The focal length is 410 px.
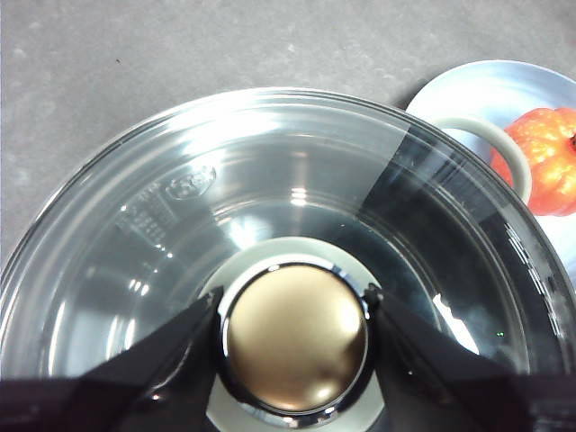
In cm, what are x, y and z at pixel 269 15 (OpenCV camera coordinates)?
(-2.4, -19.5, 39.9)

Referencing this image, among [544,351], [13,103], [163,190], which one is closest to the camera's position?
[544,351]

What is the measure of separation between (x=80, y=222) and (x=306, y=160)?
113mm

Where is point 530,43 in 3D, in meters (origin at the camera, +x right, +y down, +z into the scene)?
(0.229, -0.168, 0.398)

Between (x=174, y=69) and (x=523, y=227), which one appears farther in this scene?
(x=174, y=69)

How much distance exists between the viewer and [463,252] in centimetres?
20.3

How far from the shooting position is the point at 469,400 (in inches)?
2.61

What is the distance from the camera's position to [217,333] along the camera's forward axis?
110 mm

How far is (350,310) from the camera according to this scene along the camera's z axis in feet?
0.344

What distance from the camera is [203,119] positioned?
0.200 metres

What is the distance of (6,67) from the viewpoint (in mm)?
372

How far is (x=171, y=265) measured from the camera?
22.1 cm

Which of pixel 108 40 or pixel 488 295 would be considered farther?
pixel 108 40

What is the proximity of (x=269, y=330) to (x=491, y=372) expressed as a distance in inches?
1.98

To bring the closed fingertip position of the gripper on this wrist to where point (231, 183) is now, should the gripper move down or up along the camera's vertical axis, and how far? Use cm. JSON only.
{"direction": "up", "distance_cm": 4.5}

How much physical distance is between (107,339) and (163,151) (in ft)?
0.314

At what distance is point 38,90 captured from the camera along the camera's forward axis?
36.4 cm

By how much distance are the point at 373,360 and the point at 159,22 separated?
389 millimetres

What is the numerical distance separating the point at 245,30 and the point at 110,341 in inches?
12.19

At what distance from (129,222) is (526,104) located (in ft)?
1.158

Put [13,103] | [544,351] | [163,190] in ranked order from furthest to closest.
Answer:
[13,103] → [163,190] → [544,351]

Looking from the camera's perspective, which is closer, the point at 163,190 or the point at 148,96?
the point at 163,190

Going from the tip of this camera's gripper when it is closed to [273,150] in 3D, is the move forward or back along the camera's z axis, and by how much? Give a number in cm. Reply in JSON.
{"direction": "forward", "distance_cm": 8.0}

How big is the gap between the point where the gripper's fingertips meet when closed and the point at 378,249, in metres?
0.106

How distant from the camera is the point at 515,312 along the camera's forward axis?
0.610 feet

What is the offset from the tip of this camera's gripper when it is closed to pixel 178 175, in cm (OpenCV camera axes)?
(-5.8, -4.7, 7.2)

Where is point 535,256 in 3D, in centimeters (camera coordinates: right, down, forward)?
(10.6, 1.7, 18.2)
